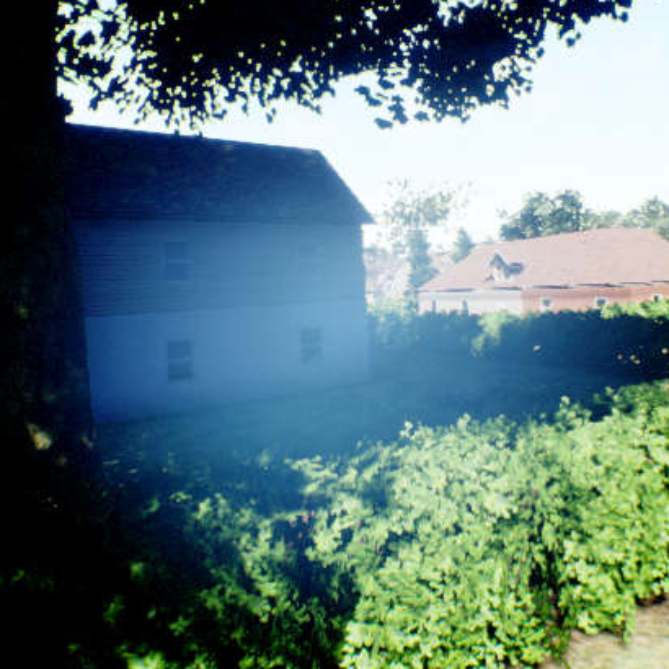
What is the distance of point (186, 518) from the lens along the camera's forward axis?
4908 mm

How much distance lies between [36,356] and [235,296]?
13315 mm

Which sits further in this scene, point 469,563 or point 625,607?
point 625,607

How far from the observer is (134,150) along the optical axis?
21.7 metres

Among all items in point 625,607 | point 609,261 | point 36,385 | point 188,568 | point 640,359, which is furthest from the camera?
point 609,261

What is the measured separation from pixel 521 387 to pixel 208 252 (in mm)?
12640

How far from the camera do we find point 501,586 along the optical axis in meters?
5.28

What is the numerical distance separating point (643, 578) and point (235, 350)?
16.4 meters

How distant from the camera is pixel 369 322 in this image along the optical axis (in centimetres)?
3689

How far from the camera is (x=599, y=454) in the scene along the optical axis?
230 inches

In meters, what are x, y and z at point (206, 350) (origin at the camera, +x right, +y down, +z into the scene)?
(-4.54, 0.42, 20.01)

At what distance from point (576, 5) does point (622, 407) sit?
8138 mm

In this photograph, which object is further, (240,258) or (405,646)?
(240,258)

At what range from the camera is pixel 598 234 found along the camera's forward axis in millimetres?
39144

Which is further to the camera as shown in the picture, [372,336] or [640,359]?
[372,336]

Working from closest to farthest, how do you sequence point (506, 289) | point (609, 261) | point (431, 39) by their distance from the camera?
point (431, 39)
point (609, 261)
point (506, 289)

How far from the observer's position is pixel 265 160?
24.2 metres

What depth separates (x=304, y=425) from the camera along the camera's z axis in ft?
53.6

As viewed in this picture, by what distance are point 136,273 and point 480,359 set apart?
16.6 m

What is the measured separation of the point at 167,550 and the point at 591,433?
4311 mm

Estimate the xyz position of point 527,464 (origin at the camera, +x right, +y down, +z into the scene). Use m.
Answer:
(1.98, 1.30, 5.31)

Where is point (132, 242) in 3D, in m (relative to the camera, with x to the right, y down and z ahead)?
(-6.81, -3.28, 18.71)

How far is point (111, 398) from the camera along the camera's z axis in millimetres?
18845
